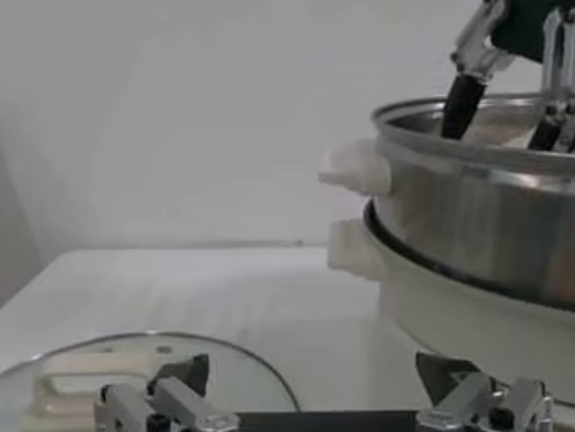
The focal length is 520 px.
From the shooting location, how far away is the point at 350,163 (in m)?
0.338

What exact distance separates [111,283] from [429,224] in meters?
0.466

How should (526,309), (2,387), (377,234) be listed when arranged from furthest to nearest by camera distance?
(2,387) > (377,234) > (526,309)

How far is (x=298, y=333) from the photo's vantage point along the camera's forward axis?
20.17 inches

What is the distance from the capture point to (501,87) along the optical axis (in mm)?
670

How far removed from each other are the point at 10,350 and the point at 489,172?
46.6 cm

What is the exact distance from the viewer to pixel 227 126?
2.287ft

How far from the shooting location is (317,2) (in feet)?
2.128

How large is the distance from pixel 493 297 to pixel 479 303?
0.041 feet

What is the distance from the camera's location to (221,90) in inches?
26.90

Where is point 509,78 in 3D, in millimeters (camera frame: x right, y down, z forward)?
(280, -173, 666)

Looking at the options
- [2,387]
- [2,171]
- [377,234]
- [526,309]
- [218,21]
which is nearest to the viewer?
[526,309]

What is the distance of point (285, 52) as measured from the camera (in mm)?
668

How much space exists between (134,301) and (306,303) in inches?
7.71

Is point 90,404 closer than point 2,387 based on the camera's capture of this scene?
Yes

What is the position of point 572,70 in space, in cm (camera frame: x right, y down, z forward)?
(14.9, -7.6, 27.6)

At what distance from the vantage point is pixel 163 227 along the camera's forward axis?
74.0cm

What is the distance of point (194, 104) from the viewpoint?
690mm

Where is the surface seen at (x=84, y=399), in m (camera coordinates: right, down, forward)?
(-0.143, 0.129, 0.356)

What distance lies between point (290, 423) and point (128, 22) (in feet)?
2.032

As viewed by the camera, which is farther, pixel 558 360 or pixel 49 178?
pixel 49 178

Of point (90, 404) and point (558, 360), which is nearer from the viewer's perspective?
point (558, 360)

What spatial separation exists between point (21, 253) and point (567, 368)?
2.421 ft
